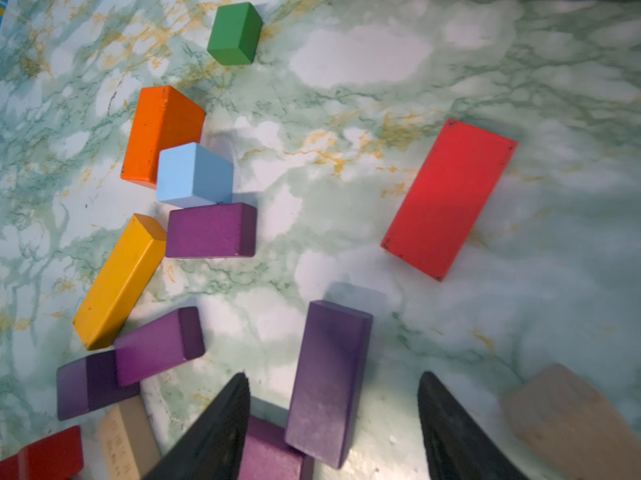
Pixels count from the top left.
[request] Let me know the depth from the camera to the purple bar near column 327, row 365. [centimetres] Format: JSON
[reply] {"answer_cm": 12.0}
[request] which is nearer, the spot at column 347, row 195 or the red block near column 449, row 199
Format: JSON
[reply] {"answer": "red block near column 449, row 199"}
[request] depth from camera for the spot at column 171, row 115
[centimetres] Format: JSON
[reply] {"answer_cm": 17.3}
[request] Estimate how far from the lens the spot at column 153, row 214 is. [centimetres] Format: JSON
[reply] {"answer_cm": 20.1}
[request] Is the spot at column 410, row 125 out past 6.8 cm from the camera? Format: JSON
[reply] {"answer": true}
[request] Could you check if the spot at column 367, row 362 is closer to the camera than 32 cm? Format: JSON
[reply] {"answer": true}
